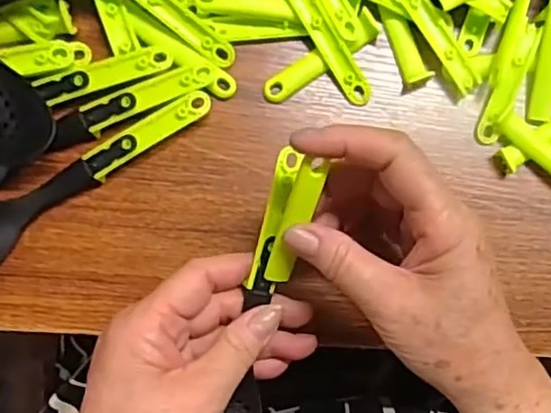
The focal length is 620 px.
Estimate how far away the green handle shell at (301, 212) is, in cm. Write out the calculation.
Opposite edges: (318, 157), (274, 283)
True span ≈ 6.6 cm
Apparent span = √((318 − 274)² + (283 − 157)²) = 133 px
Depth = focal length × true span ÷ apparent span = 620 × 6.6 ÷ 133 = 30.8 cm
